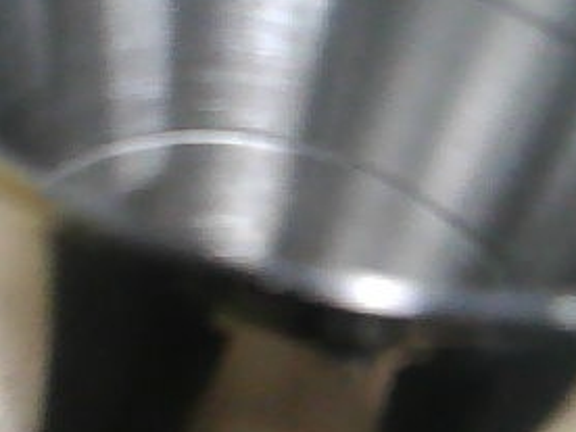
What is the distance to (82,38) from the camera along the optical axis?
0.342 ft

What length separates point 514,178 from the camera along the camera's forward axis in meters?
0.11

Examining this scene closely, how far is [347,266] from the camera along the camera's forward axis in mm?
121

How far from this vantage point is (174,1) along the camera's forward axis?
10.9cm

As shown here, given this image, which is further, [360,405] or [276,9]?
[276,9]

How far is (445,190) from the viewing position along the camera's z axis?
11.7cm

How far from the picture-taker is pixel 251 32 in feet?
0.37

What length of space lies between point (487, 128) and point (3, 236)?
6.9 cm

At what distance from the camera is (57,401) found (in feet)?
0.22

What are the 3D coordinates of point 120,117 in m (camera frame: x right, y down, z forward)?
(-0.019, -0.011, 0.114)

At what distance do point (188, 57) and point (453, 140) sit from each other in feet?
0.10

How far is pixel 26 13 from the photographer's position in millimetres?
96

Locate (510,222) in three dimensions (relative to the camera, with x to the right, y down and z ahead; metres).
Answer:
(0.023, 0.001, 0.111)

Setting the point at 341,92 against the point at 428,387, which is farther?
the point at 341,92

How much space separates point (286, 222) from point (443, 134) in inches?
0.85

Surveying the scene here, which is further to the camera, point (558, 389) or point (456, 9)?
point (456, 9)

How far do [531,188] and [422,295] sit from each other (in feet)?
0.20

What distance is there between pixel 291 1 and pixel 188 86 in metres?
0.01

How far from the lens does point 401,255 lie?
0.12 meters

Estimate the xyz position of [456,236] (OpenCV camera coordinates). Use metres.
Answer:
(0.019, 0.002, 0.116)
